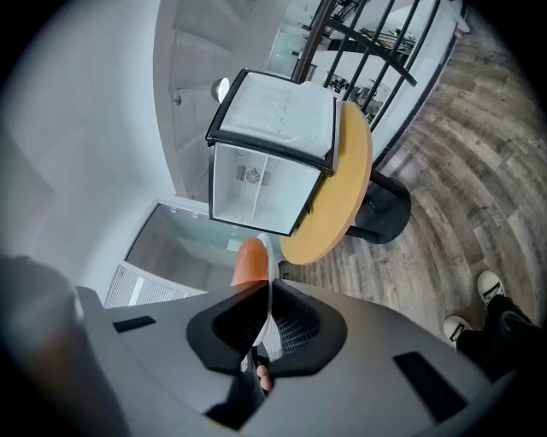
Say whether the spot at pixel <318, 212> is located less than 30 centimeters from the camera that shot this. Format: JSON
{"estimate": false}
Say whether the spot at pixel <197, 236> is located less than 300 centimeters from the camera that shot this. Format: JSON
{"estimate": true}
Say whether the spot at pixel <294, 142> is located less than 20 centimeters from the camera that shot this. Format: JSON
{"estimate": false}
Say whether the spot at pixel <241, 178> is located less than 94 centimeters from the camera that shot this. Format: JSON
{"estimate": true}
